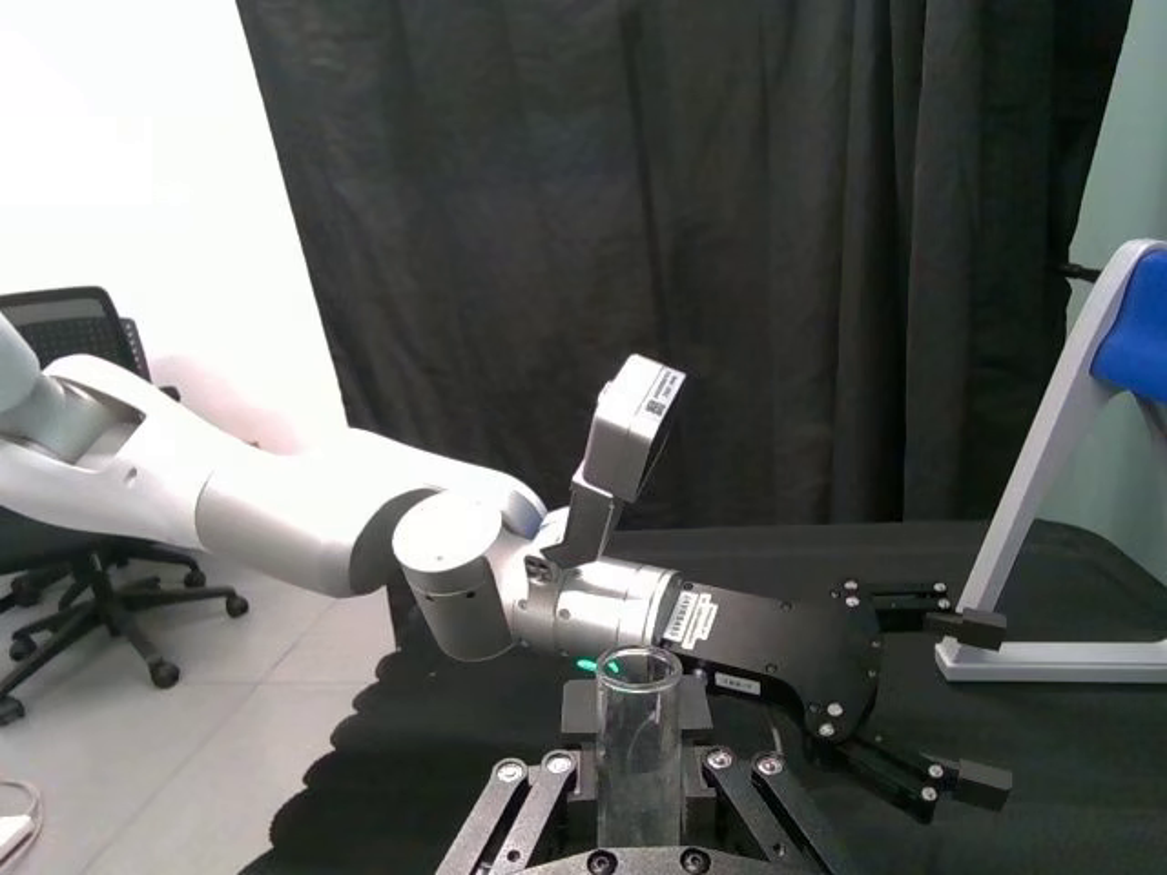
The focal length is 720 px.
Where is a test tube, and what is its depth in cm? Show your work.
Location: (633, 819)
Endpoints: (597, 746), (681, 746)
Apparent size = 681 - 597 = 84 px
Actual size ≈ 1.7 cm
Distance from the camera = focal length × actual size / apparent size = 720 × 1.7 / 84 = 14.6 cm
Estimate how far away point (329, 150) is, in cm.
121.7
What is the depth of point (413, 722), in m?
0.485
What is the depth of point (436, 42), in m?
1.110
